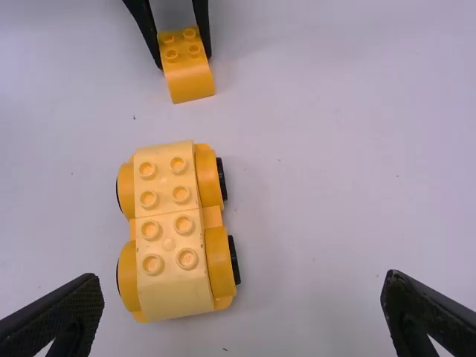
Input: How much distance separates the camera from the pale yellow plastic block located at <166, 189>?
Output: Estimated at 0.147 metres.
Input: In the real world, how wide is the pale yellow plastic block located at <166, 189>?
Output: My estimate is 0.032 metres.
